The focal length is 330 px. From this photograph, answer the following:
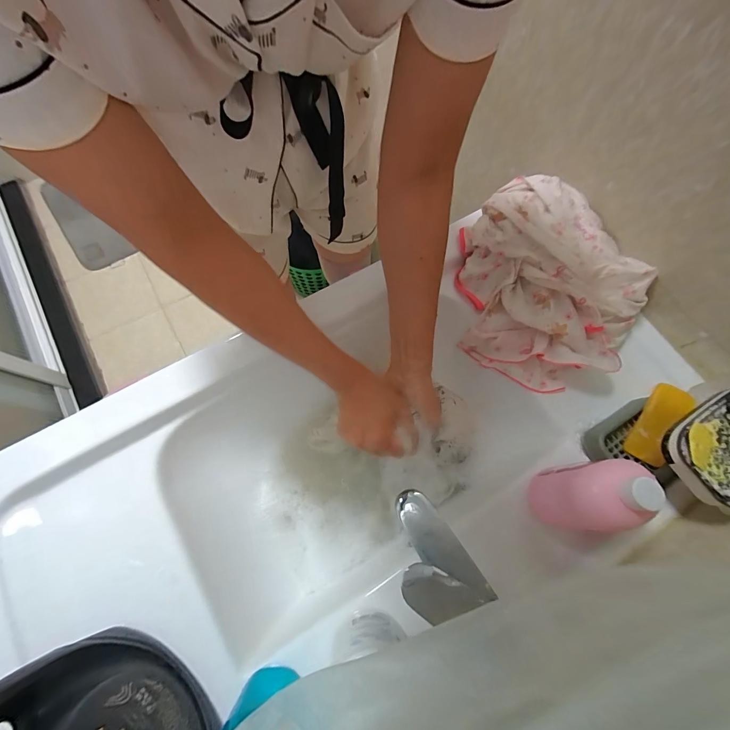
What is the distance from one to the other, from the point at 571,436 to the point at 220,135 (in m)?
0.581

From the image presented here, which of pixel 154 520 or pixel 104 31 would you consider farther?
pixel 154 520

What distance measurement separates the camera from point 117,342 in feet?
4.210

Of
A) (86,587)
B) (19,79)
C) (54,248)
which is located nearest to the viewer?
(19,79)

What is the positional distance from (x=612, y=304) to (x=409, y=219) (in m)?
0.297

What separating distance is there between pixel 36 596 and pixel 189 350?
102.5cm

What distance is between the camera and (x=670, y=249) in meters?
0.416

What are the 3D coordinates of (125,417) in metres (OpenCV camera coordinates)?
(-0.304, 0.067, 0.421)

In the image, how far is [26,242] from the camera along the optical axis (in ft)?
4.415

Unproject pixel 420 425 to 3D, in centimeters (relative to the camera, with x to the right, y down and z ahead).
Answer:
(7.0, 7.6, 42.1)

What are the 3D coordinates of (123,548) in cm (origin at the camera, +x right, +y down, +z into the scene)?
(-28.1, 21.3, 38.6)

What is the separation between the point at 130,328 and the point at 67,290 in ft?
0.954

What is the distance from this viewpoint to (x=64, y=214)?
142.7cm

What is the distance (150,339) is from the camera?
1.306 metres

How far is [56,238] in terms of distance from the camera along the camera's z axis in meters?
1.391

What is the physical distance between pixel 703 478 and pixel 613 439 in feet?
0.357

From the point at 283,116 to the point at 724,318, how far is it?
0.577m

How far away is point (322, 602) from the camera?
1.492ft

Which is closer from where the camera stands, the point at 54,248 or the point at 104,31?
the point at 104,31

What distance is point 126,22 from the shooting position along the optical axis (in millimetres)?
181

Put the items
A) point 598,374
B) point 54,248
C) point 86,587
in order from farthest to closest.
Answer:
point 54,248 > point 598,374 > point 86,587

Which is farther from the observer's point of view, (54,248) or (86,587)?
(54,248)

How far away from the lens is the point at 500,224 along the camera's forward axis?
1.497 ft
